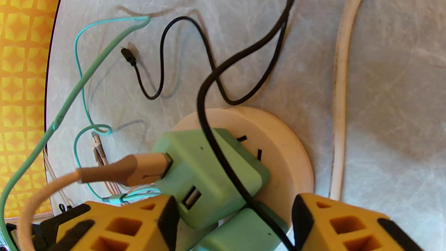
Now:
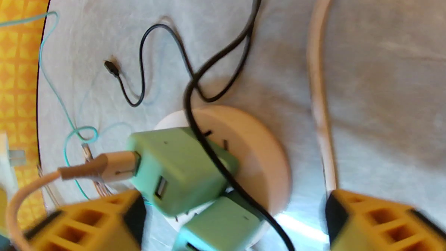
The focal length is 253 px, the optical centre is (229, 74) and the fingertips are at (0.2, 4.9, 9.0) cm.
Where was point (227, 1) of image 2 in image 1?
out of view
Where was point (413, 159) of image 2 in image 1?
[434, 168]
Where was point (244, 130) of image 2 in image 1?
[272, 131]
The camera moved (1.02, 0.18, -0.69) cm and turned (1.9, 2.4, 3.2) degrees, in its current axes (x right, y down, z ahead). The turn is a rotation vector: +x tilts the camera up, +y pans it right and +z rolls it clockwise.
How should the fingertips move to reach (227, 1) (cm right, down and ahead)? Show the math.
Match in image 1: out of view, so can't triangulate
Depth by eye: about 16.9 cm
Right of the camera = (x - centre x) * depth / focal length = (227 - 229) * 16.9 / 253 = -0.1 cm
Down from the camera = (y - centre y) * depth / focal length = (1 - 74) * 16.9 / 253 = -4.9 cm
Offset = (right, down, depth) - fingertips = (-0.1, -4.9, 16.9) - (0.2, 4.9, 9.0) = (-0.3, -9.8, 7.9) cm
Would the fingertips close on that exact spot? no
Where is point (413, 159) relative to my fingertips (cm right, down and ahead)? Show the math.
Match in image 1: (434, 168)
Lens distortion: too large to triangulate
Depth by eye: about 10.2 cm
Right of the camera: about 10.1 cm
Down from the camera: about 4.7 cm
Offset = (right, down, depth) - fingertips = (10.1, 4.7, 10.2) - (0.2, 4.9, 9.0) = (9.9, -0.2, 1.2) cm
Would the fingertips close on that exact spot? no
